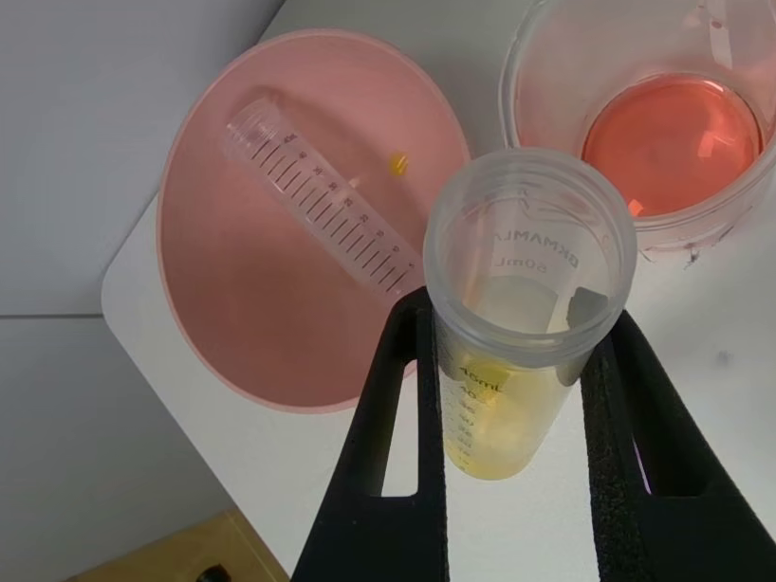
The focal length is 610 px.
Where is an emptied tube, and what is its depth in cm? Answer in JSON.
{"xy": [323, 207], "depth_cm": 26.3}
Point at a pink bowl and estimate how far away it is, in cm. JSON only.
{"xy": [233, 306], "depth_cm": 28.5}
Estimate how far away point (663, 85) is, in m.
0.26
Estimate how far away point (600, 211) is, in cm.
10.1
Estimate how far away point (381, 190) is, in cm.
30.1
